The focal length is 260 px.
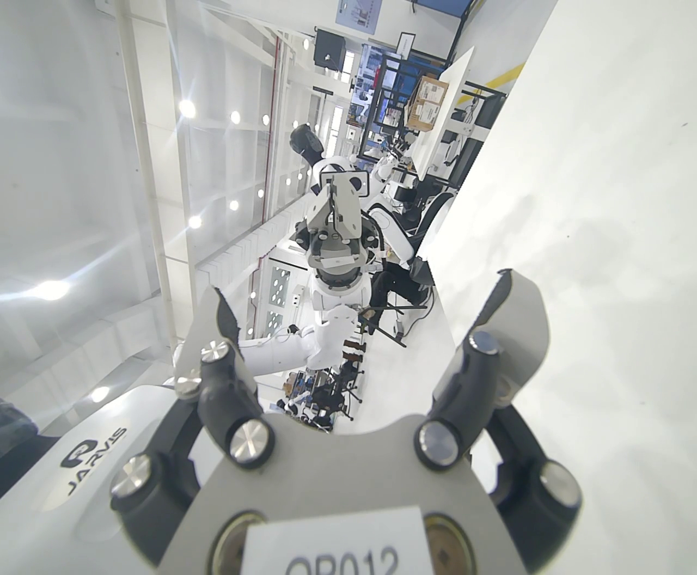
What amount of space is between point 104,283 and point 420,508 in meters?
5.06

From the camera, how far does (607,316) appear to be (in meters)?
0.17

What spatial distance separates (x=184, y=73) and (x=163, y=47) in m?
0.56

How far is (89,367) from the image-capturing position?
143.99 inches

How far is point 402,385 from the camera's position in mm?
2425

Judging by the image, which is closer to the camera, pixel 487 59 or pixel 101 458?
pixel 101 458

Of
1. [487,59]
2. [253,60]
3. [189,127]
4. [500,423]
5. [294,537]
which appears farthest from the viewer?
[253,60]

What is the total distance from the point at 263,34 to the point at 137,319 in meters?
5.54

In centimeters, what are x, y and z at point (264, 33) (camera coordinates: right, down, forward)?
(-160.8, -435.8, 440.3)

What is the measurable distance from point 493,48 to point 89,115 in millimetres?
4433

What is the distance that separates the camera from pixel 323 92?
5231 millimetres

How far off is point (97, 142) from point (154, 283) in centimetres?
230.5

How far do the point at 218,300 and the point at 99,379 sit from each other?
5811mm

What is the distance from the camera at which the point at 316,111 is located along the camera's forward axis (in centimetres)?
535.5

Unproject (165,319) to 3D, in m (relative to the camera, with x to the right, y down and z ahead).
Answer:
(-3.552, 0.872, 4.557)

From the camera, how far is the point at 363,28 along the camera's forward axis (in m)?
4.00

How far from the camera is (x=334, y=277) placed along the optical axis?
0.32 m

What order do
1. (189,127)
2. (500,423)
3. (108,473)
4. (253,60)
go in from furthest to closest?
(253,60) > (189,127) > (108,473) > (500,423)

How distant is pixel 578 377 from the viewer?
0.18m

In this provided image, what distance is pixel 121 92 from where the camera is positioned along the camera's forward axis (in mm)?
2924

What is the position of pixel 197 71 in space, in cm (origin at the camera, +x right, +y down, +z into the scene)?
(-228.2, -296.2, 353.4)

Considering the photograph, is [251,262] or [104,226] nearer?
[104,226]

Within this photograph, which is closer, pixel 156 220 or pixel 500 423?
pixel 500 423
